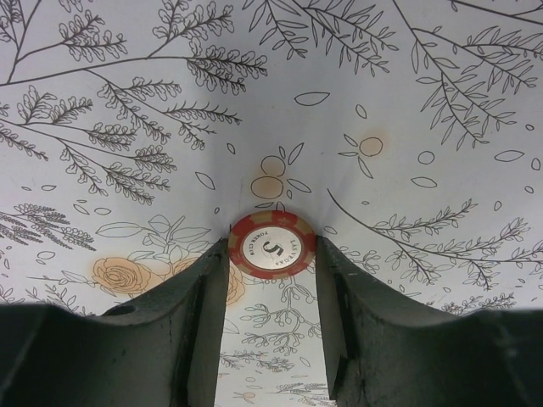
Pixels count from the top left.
distance the floral cloth @ <408, 128> to pixel <191, 135> (cm) = 8
the reddish chip @ <271, 245> camera range (cm) = 14
the floral cloth @ <408, 128> depth (cm) = 12
depth to pixel <191, 135> (cm) = 12
pixel <184, 15> camera range (cm) = 10
direct distance pixel <71, 152>–pixel <190, 214> (cm) = 5
depth of pixel <190, 214> (cm) = 14
